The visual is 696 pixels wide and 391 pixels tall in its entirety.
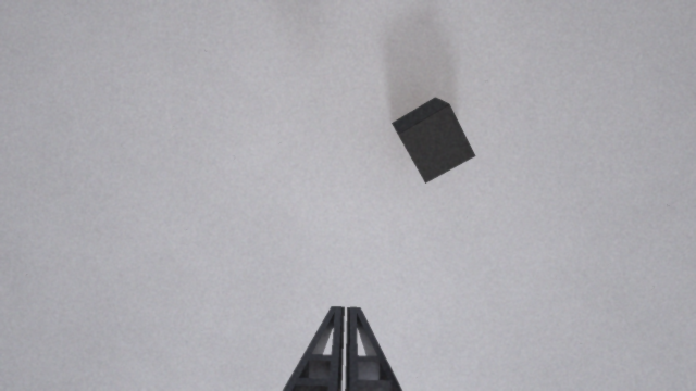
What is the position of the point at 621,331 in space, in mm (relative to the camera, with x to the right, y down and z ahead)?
(145, 72, 191)

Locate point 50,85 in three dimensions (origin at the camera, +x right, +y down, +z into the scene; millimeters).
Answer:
(-125, -46, 151)

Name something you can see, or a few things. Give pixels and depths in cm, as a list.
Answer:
- block (433, 138): 13.1 cm

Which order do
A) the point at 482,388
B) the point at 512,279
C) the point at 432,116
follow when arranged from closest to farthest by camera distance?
the point at 432,116 → the point at 512,279 → the point at 482,388

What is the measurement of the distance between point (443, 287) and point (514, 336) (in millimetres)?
51

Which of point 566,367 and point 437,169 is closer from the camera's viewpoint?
point 437,169

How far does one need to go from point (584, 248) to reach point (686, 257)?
0.050 metres

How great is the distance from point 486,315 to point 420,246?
0.182ft

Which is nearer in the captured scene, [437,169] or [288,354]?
[437,169]

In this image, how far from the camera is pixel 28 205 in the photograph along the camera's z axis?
17.1 centimetres

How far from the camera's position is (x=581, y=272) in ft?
0.586

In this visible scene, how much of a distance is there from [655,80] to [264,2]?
15.9 cm

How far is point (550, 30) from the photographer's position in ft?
0.461

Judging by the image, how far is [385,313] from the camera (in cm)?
19.0

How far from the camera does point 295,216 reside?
0.171 m

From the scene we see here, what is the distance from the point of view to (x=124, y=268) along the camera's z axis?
7.20 inches

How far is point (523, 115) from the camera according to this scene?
0.152 meters

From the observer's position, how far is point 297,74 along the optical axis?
148 mm
